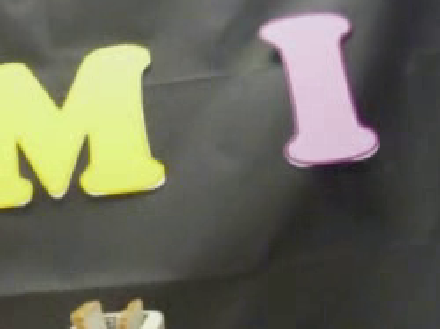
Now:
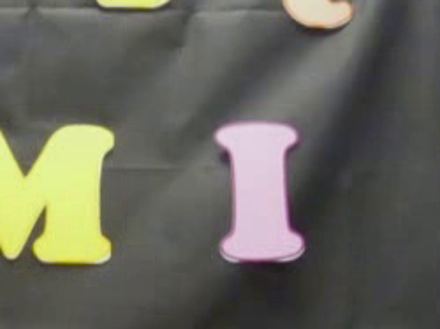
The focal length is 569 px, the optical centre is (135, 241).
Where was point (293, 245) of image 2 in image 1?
[365, 141]
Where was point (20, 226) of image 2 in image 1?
[63, 161]
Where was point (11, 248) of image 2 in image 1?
[57, 187]
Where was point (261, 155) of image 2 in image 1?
[314, 48]
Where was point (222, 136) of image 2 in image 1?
[268, 33]
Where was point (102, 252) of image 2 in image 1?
[156, 176]
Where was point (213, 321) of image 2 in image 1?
[290, 236]
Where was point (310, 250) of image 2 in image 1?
[386, 146]
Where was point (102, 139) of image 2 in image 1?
[138, 57]
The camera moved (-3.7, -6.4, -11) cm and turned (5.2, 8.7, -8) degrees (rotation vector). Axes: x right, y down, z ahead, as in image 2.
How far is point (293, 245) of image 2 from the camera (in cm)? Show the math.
Same point in image 1: (365, 141)
Lens distortion: too large to triangulate
Estimated depth: about 106.9 cm
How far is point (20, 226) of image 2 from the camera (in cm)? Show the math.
Same point in image 1: (63, 161)
Lens distortion: too large to triangulate
Estimated depth: about 110.2 cm
